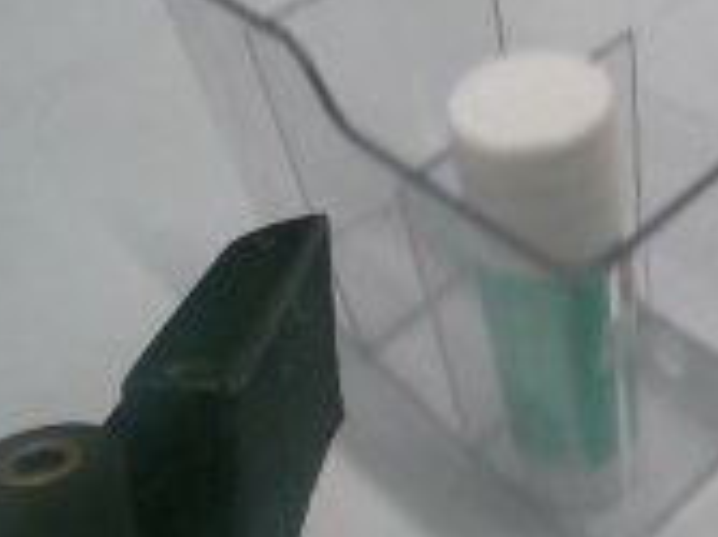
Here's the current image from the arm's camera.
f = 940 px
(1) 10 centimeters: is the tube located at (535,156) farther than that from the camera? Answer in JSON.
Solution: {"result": true}
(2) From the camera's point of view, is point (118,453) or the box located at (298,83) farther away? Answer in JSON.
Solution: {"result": "box located at (298,83)"}
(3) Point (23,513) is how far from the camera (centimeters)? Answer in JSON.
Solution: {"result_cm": 6.5}
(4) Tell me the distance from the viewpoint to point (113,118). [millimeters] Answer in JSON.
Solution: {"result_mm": 350}
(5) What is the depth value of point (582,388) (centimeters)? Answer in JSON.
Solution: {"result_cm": 15.1}
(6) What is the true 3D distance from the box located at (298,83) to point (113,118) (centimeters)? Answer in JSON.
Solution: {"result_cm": 20.0}
